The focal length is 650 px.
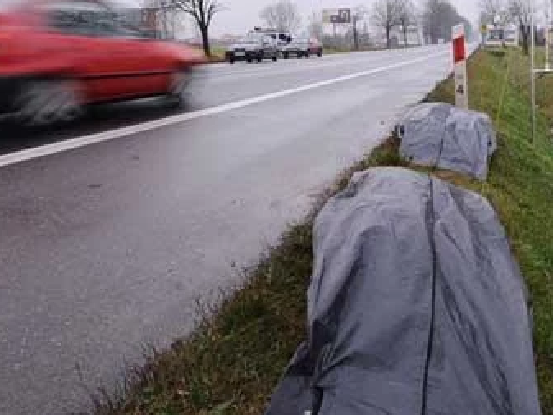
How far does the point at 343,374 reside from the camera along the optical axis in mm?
2095

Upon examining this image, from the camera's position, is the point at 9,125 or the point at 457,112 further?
the point at 9,125

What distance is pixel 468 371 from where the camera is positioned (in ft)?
6.84

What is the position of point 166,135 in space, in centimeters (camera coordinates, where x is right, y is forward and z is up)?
(-114, 679, 76)

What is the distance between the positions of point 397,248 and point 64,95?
17.6ft

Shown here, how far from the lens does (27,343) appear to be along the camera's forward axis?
247 cm

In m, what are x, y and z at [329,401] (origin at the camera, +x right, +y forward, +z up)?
(0.17, 2.06, -0.60)

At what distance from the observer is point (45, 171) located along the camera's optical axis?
5.06 m

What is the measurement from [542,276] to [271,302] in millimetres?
1806

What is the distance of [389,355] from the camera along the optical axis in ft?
6.89

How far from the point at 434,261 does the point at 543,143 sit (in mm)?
7528

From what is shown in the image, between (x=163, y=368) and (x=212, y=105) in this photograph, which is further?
(x=212, y=105)

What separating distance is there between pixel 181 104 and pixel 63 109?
2641mm

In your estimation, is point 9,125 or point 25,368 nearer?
point 25,368

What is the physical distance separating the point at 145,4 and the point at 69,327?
5326cm

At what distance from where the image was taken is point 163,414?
6.54 feet

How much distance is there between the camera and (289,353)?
2.44 metres

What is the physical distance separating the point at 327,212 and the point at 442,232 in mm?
640

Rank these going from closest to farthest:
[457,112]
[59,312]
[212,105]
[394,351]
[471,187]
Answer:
[394,351] → [59,312] → [471,187] → [457,112] → [212,105]

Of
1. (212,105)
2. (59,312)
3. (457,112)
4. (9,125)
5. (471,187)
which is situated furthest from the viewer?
(212,105)

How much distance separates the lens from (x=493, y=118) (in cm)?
896

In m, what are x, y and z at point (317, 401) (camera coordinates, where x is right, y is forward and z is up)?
(0.13, 2.08, -0.61)

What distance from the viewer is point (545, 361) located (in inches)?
110
